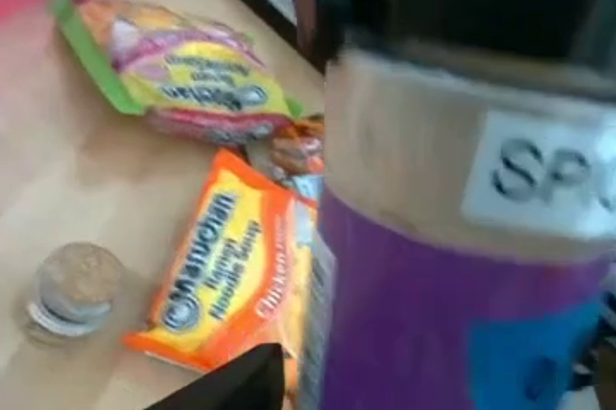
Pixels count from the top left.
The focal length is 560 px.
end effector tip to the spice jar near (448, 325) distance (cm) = 3.9
